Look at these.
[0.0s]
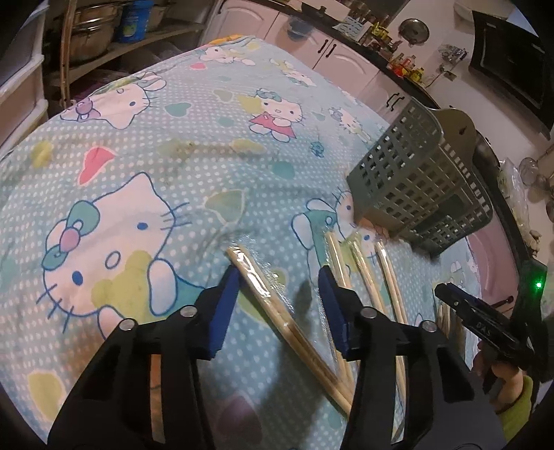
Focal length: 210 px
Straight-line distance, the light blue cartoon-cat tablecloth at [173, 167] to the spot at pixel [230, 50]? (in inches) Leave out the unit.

13.1

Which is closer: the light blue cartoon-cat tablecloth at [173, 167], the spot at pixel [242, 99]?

light blue cartoon-cat tablecloth at [173, 167]

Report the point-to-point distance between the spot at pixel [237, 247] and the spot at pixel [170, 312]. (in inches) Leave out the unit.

2.1

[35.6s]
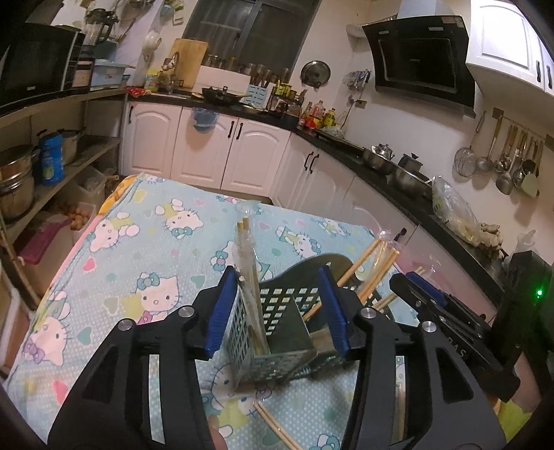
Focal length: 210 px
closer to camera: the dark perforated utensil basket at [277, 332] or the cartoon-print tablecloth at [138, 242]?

dark perforated utensil basket

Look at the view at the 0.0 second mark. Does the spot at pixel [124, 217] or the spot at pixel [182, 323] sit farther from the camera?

spot at pixel [124, 217]

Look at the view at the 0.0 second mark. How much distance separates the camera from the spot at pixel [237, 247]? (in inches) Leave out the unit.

4.9

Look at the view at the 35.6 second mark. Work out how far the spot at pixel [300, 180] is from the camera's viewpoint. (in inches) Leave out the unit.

52.3

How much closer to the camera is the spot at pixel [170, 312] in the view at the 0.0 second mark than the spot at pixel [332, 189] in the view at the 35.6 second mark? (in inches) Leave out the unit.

36.6

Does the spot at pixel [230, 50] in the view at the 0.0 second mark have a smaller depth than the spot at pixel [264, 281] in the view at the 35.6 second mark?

no

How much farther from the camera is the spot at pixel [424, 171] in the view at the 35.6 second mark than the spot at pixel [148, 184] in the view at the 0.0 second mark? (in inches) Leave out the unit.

36.1

